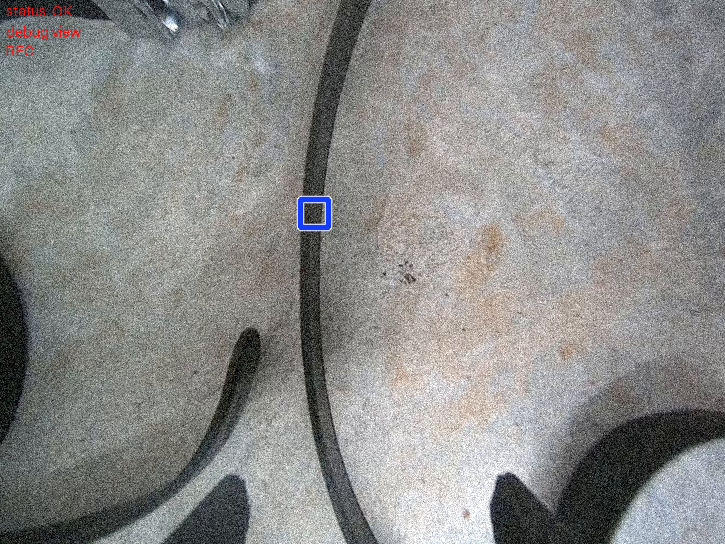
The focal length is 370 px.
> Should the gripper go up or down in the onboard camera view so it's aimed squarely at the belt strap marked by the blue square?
Up.
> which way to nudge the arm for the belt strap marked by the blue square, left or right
Left.
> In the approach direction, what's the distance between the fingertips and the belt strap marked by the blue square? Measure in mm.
About 100 millimetres.
